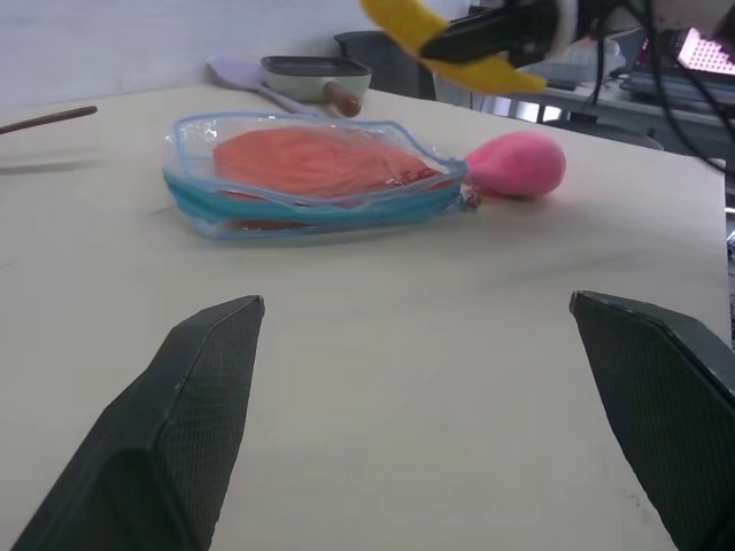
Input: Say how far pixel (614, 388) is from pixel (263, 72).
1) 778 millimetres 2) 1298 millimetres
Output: 1)
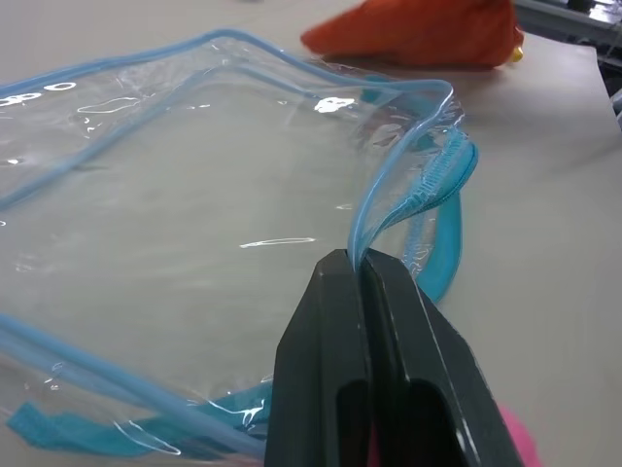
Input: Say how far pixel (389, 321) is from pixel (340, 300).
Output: 9 millimetres
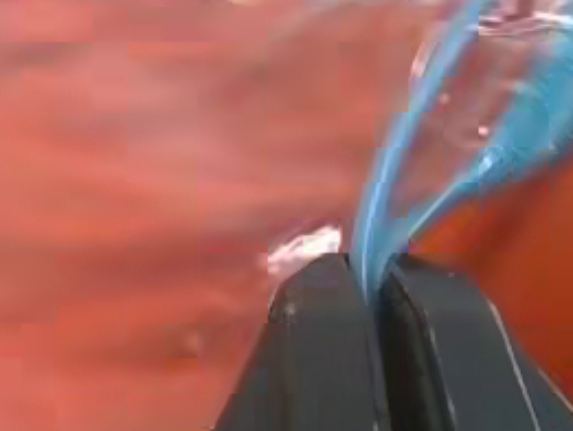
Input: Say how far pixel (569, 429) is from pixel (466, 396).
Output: 8 millimetres
